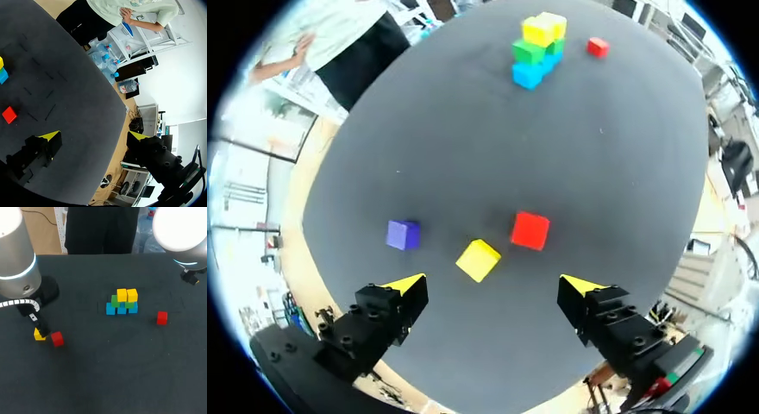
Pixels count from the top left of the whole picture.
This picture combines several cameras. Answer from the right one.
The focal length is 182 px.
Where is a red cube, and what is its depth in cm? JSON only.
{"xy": [530, 230], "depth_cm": 16.4}
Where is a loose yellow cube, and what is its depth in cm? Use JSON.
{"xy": [477, 259], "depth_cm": 17.0}
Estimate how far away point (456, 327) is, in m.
0.20
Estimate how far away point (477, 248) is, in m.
0.17
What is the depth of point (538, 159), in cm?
19.9
